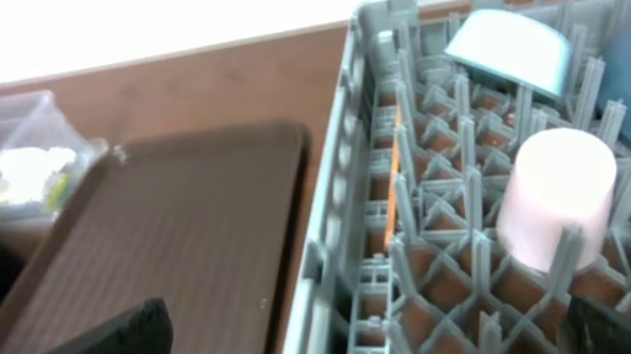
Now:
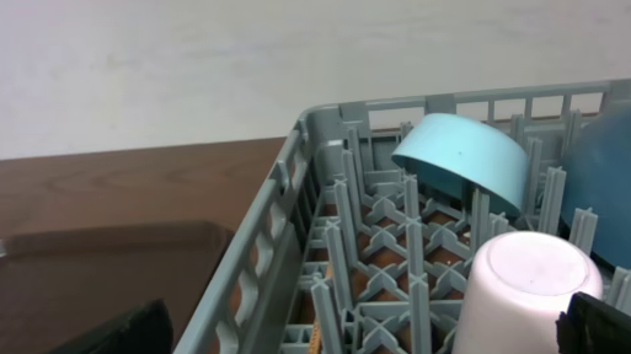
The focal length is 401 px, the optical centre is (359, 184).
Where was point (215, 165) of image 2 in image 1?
[272, 59]
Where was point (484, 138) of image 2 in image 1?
[529, 35]
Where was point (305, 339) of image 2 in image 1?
[383, 212]
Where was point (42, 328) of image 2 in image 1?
[181, 213]
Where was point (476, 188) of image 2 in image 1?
[520, 85]
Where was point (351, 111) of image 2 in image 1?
[399, 2]
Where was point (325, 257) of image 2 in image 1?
[389, 146]
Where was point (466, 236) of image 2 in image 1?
[510, 117]
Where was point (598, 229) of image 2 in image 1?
[626, 117]
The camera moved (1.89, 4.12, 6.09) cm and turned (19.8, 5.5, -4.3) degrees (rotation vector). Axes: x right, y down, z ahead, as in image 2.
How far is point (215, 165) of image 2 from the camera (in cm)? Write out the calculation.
In image 1: (272, 59)
Lens distortion: small
Without the rotation = (272, 59) rotated by (-19.8, -5.5, 4.3) degrees = (240, 193)
Shift in y = 193 − 165 = 28 px
Pixels from centre = 193 − 184 = 9 px
Depth = (focal length × move down − pixels from centre × move ahead) ÷ shift = (401 × 4.12 − 9 × 6.09) ÷ 28 = (1652.12 − 54.81) ÷ 28 = 1597.31 ÷ 28 = 57.0 cm
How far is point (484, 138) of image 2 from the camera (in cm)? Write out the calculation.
In image 1: (529, 35)
Lens distortion: small
Without the rotation = (529, 35) rotated by (-19.8, -5.5, 4.3) degrees = (482, 193)
Shift in y = 193 − 138 = 55 px
Pixels from centre = 193 − 184 = 9 px
Depth = (focal length × move down − pixels from centre × move ahead) ÷ shift = (401 × 4.12 − 9 × 6.09) ÷ 55 = (1652.12 − 54.81) ÷ 55 = 1597.31 ÷ 55 = 29.0 cm
